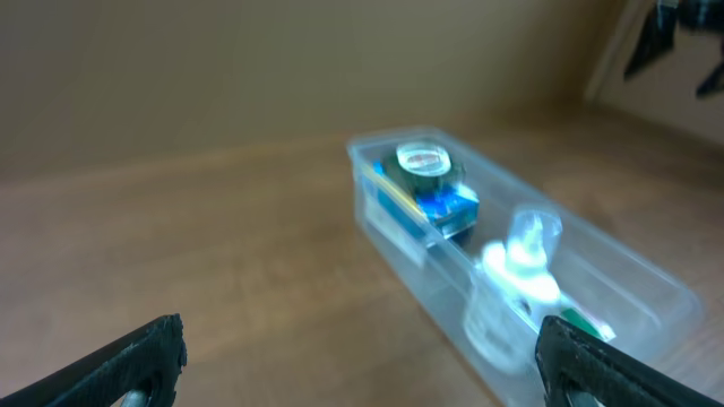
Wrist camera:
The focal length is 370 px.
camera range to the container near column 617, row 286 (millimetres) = 307
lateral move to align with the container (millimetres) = right by 216
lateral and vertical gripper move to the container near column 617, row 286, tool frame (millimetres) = right by 216 and down by 125
